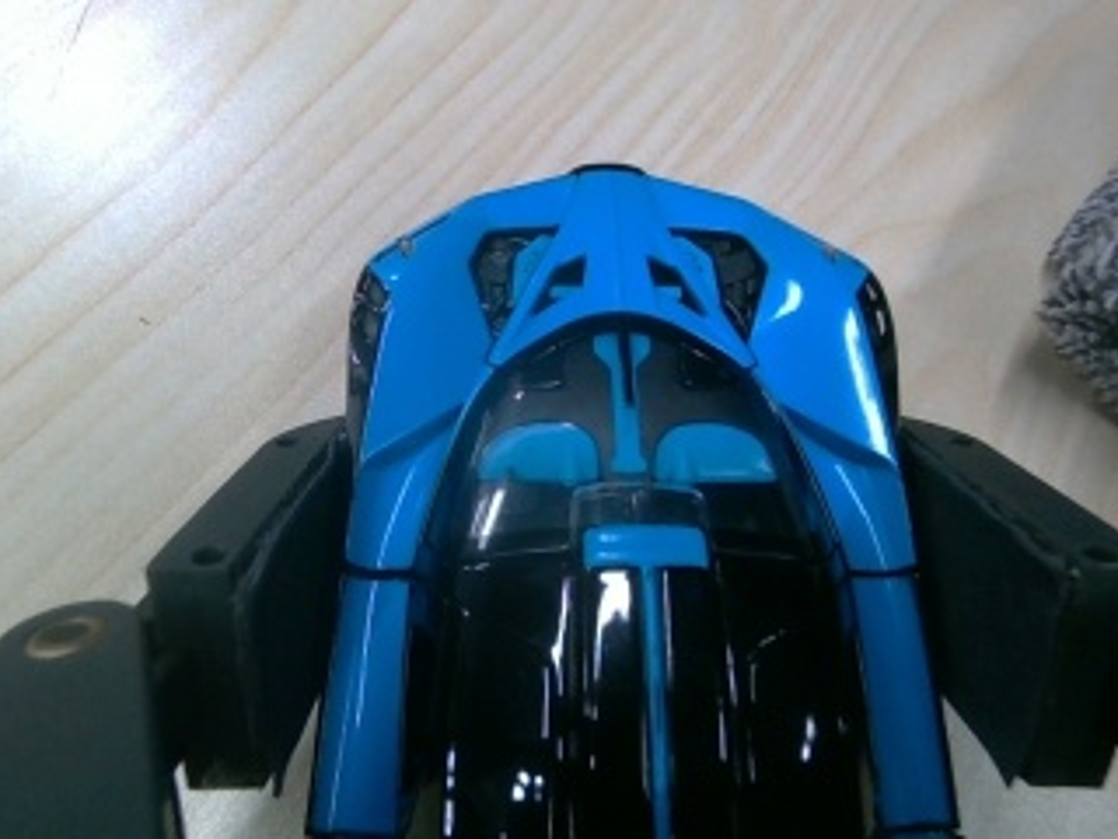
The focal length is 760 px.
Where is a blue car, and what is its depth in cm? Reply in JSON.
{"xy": [630, 655], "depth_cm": 6.3}
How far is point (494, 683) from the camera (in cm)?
6.5
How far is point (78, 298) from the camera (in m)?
0.122
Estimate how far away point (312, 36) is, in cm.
14.5
